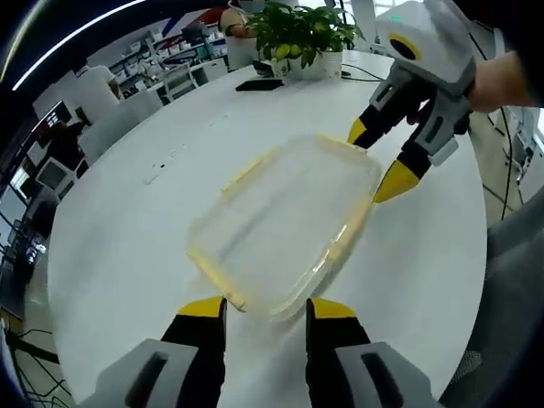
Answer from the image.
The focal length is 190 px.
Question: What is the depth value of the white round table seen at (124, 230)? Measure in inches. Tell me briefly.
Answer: The depth of the white round table seen at (124, 230) is 10.5 inches.

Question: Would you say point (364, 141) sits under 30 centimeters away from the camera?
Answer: Yes.

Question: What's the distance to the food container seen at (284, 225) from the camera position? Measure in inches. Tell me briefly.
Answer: The range from the camera to the food container seen at (284, 225) is 8.6 inches.

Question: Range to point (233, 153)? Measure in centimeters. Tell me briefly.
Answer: From the viewpoint of this photo, point (233, 153) is 33.5 centimeters away.

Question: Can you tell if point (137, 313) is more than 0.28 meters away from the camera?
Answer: No.

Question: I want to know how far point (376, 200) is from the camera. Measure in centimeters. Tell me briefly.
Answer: From the viewpoint of this photo, point (376, 200) is 15.7 centimeters away.

